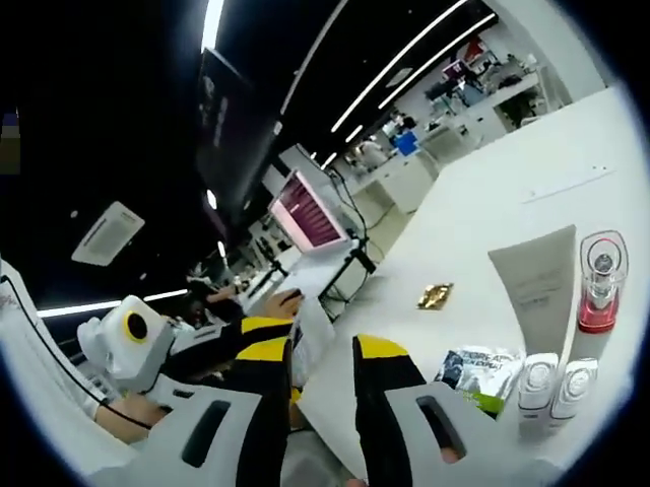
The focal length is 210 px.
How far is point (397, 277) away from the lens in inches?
21.02

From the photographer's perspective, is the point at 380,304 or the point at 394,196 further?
the point at 394,196

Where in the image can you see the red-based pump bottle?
(600,282)

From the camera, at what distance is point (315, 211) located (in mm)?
581

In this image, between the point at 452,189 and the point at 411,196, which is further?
the point at 411,196

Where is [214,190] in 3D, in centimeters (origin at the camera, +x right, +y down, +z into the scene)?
(-46.0, -23.7, 83.1)

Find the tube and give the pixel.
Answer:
(533, 284)

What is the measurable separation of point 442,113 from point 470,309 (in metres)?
5.546

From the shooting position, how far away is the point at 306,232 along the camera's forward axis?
705 millimetres

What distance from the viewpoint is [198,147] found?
680mm

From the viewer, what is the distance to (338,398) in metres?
0.319

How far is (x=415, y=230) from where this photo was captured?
2.203 feet

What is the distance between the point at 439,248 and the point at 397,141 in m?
2.513

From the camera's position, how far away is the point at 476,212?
454mm

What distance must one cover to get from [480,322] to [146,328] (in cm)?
40.2

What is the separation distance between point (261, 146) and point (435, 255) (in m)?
0.484

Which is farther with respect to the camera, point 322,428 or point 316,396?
point 316,396

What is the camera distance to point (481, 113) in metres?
1.386

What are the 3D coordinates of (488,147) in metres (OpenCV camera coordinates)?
(0.756, -0.442, 0.683)
